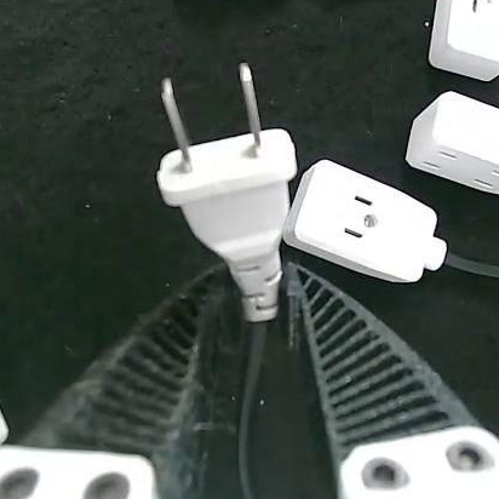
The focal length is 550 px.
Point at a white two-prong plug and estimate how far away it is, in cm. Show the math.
Location: (223, 187)
Endpoints: (159, 187), (289, 195)
Apparent size = √((289 - 159)² + (195 - 187)²) = 130 px
Physical size ≈ 2.4 cm
Distance from the camera = focal length × physical size / apparent size = 550 × 2.4 / 130 = 10.2 cm
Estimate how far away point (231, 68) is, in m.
0.20
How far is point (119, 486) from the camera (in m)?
0.07
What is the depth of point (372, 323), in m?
0.10
